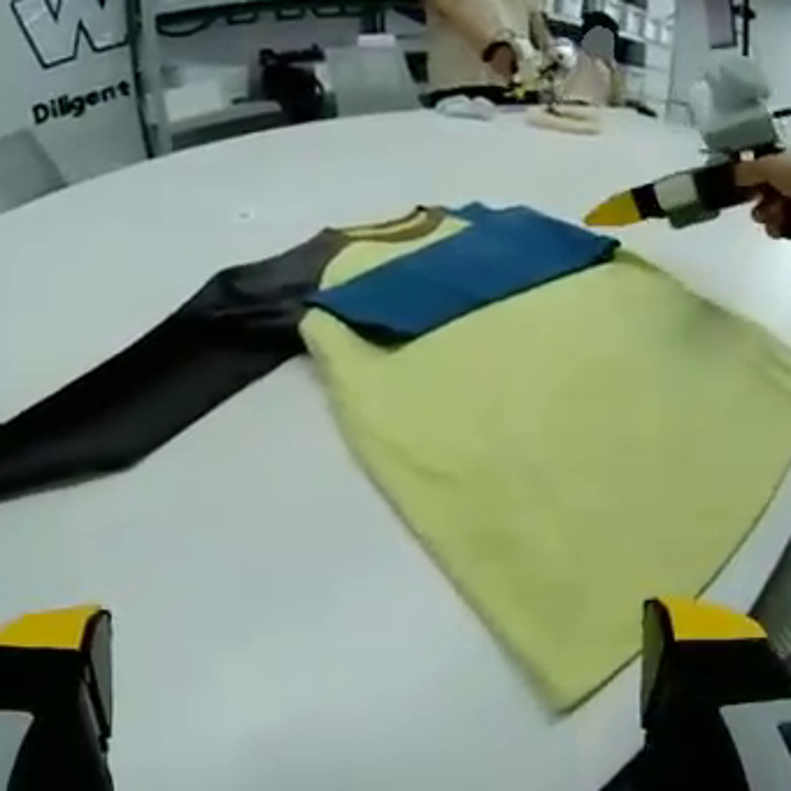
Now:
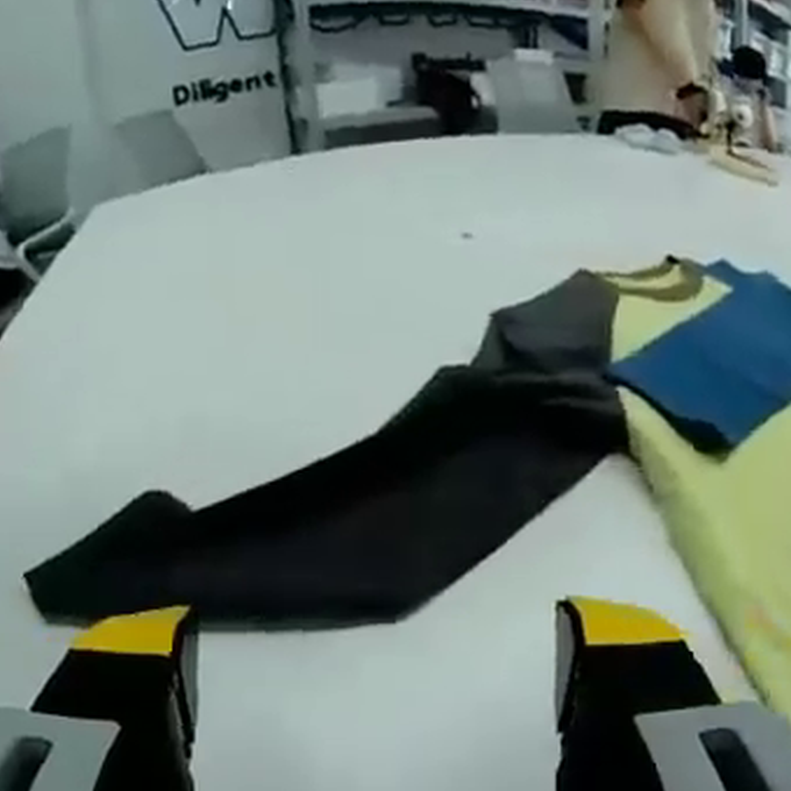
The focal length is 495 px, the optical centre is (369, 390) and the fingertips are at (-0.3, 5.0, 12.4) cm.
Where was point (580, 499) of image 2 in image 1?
[267, 387]
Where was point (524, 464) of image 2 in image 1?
[224, 366]
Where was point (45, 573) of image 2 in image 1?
out of view
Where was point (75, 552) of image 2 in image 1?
out of view
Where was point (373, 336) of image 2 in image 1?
[151, 300]
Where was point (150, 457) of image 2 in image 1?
out of view
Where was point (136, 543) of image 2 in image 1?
out of view
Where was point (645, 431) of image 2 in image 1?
[315, 334]
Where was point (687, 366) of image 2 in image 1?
[387, 285]
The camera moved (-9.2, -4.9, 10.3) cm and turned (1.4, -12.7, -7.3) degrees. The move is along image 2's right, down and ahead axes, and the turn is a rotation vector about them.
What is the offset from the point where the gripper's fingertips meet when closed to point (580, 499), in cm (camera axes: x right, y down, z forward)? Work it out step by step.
Match in image 1: (267, 387)
Lens distortion: too large to triangulate
Estimated depth ≈ 20.6 cm
Right of the camera ≈ 9.6 cm
Down from the camera ≈ 4.9 cm
Offset = (right, down, depth) - fingertips = (9.6, 4.9, 20.6) - (-0.3, 5.0, 12.4) = (9.9, -0.1, 8.2) cm
Between the fingers? no
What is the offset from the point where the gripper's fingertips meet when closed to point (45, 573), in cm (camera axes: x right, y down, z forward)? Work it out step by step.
Match in image 1: out of view, so can't triangulate
Estimated depth ≈ 17.8 cm
Right of the camera ≈ -14.7 cm
Down from the camera ≈ 8.3 cm
Offset = (right, down, depth) - fingertips = (-14.7, 8.3, 17.8) - (-0.3, 5.0, 12.4) = (-14.4, 3.3, 5.4) cm
Between the fingers? no
